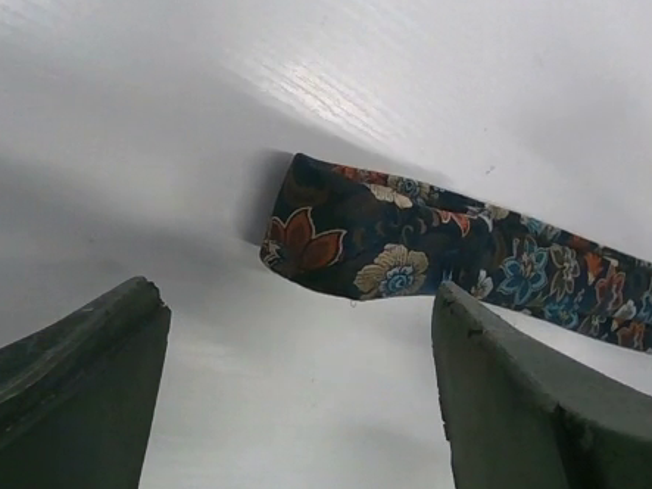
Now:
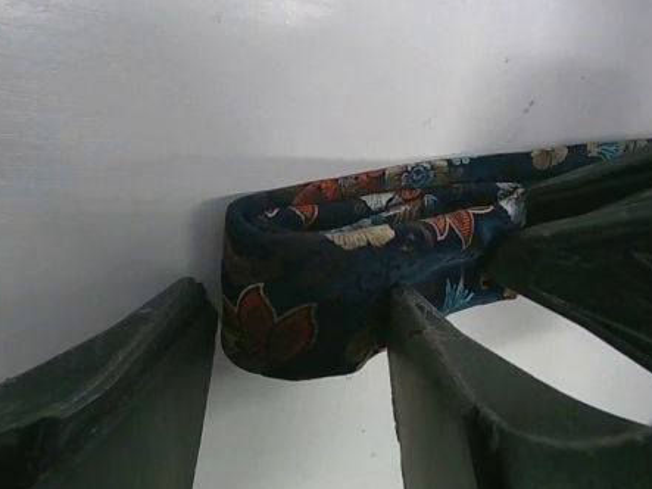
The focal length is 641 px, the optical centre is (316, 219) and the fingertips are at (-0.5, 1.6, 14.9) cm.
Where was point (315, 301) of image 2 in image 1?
[345, 229]
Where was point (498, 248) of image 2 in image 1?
[479, 257]
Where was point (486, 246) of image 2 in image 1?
[472, 250]
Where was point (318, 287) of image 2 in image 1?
[350, 219]
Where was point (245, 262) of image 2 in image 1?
[301, 190]
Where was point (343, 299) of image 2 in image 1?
[365, 236]
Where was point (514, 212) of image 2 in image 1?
[491, 232]
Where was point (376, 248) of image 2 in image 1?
[397, 208]
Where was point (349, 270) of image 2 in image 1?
[375, 215]
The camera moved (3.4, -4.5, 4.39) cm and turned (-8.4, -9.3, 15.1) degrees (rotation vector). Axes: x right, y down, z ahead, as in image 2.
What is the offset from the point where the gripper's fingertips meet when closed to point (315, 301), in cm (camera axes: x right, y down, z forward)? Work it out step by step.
In image 1: (345, 229)
Lens distortion: small
Corrected for the turn = (345, 229) rotated by (8.4, 9.3, -15.1) degrees = (440, 112)
Shift in y = 112 − 301 = -189 px
Pixels from centre = 112 − 219 = -107 px
Depth = (focal length × move down − pixels from centre × move ahead) / shift = (641 × (-4.5) − (-107) × 4.39) / (-189) = (-2884.5 − (-469.73)) / (-189) = -2414.77 / (-189) = 12.8 cm
Right of the camera = (x − centre x) × depth / focal length = (315 − 316) × 12.8 / 641 = 0.0 cm
Down from the camera = (y − centre y) × depth / focal length = (301 − 219) × 12.8 / 641 = 1.6 cm
From the fingertips = (right, down, depth) − fingertips = (0.0, 1.6, 12.8) − (-0.5, 1.6, 14.9) = (0.5, 0.0, -2.1) cm
Is that point where the fingertips would close? maybe
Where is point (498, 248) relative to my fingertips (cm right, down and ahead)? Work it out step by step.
In image 1: (479, 257)
Lens distortion: small
Corrected for the turn = (479, 257) rotated by (8.4, 9.3, -15.1) degrees = (588, 102)
Shift in y = 102 − 248 = -146 px
Pixels from centre = 102 − 219 = -117 px
Depth = (focal length × move down − pixels from centre × move ahead) / shift = (641 × (-4.5) − (-117) × 4.39) / (-146) = (-2884.5 − (-513.63)) / (-146) = -2370.87 / (-146) = 16.2 cm
Right of the camera = (x − centre x) × depth / focal length = (498 − 316) × 16.2 / 641 = 4.6 cm
Down from the camera = (y − centre y) × depth / focal length = (248 − 219) × 16.2 / 641 = 0.7 cm
From the fingertips = (right, down, depth) − fingertips = (4.6, 0.7, 16.2) − (-0.5, 1.6, 14.9) = (5.1, -0.9, 1.3) cm
Is that point where the fingertips would close? no
